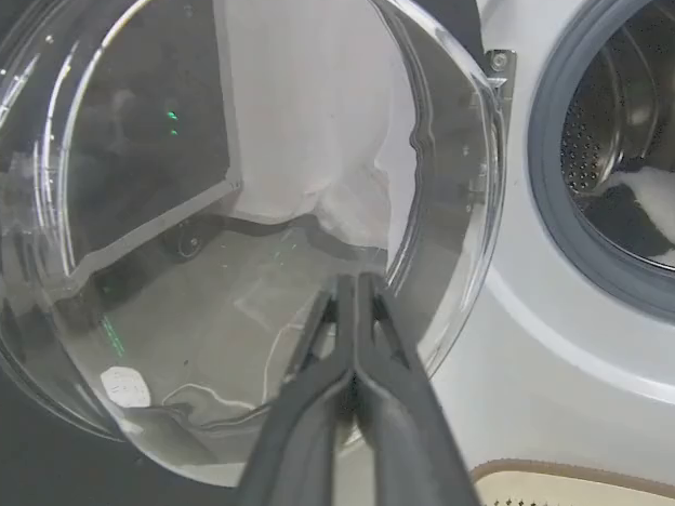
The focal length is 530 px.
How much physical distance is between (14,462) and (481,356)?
0.448 m

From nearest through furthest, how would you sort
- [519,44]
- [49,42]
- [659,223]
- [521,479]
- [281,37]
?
[49,42] < [281,37] < [519,44] < [521,479] < [659,223]

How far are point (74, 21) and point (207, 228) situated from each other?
0.112 metres

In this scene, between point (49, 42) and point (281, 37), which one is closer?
point (49, 42)

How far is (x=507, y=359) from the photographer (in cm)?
56.3

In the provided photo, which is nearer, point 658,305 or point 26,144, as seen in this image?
point 26,144

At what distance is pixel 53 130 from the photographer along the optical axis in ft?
0.729

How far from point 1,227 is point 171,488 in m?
0.201

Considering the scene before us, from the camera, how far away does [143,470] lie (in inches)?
12.64

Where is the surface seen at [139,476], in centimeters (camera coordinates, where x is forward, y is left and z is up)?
(32.1, 11.9, -13.5)

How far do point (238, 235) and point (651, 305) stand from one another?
404 mm

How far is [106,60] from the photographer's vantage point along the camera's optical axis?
225mm

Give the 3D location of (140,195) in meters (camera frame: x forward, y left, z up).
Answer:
(0.255, 0.093, 0.027)

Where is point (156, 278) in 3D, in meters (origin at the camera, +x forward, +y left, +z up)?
(0.271, 0.091, -0.013)

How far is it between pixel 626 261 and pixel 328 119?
353 millimetres

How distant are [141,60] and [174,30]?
0.066ft

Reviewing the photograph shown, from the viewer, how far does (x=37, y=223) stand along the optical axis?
0.229m

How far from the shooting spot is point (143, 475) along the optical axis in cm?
32.2

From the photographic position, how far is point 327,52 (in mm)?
284

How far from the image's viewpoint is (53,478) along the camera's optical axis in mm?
282

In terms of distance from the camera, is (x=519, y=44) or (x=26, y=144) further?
(x=519, y=44)

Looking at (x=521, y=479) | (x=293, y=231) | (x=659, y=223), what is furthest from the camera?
(x=659, y=223)

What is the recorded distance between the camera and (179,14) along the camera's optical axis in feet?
0.775
